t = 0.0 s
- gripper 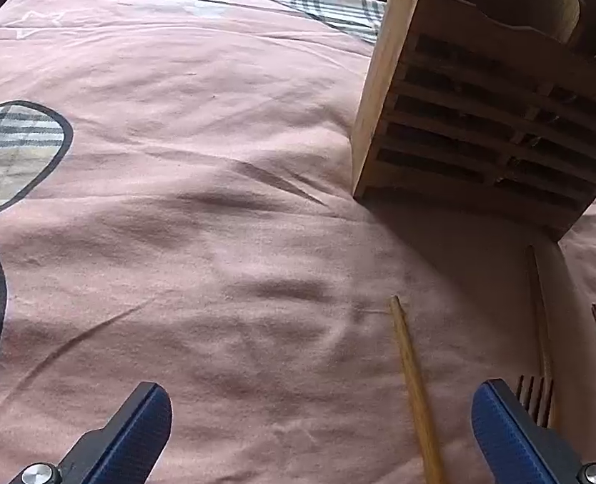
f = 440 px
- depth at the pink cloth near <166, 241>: 185 mm
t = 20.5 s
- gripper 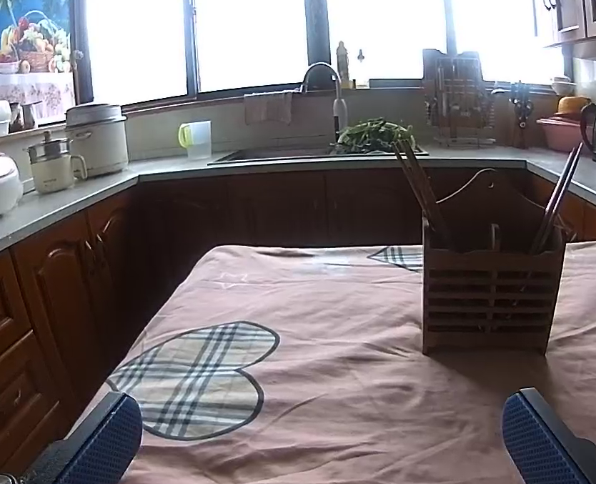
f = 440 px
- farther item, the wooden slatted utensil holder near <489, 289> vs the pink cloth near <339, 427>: The wooden slatted utensil holder
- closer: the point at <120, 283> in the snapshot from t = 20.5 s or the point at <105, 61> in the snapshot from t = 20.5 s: The point at <120, 283> in the snapshot from t = 20.5 s
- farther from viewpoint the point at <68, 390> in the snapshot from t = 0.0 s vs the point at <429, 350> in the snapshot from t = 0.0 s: The point at <429, 350> in the snapshot from t = 0.0 s
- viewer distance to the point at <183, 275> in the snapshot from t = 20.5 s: 1685 mm
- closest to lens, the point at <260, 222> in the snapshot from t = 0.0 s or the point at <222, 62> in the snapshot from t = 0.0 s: The point at <260, 222> in the snapshot from t = 0.0 s
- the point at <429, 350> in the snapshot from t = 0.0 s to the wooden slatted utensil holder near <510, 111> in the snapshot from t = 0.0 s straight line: 116 mm
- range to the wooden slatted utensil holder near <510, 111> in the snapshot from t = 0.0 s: 183 mm
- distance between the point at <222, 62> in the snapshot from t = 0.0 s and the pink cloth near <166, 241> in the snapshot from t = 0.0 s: 165 mm
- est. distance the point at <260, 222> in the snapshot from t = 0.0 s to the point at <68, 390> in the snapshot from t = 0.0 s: 112 mm
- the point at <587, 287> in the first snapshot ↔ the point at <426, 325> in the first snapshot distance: 122 mm
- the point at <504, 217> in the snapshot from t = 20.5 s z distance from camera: 436 mm
